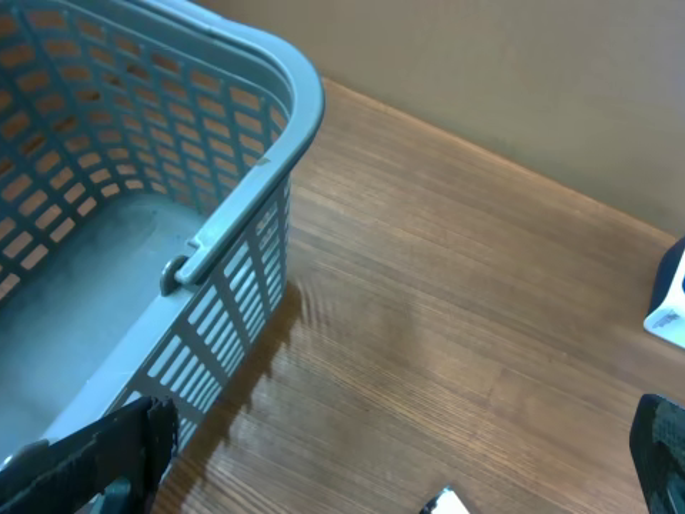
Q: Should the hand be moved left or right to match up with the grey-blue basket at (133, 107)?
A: Left
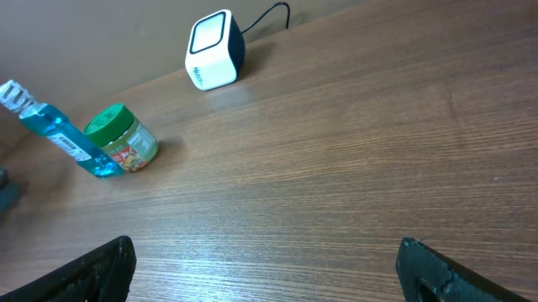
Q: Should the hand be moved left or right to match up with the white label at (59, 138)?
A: Left
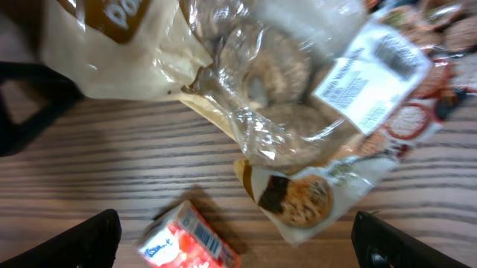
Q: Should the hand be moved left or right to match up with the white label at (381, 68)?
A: Right
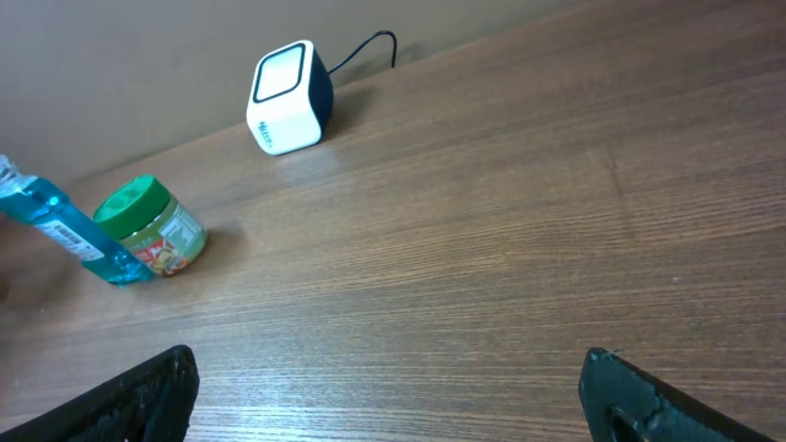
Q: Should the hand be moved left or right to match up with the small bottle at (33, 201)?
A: Left
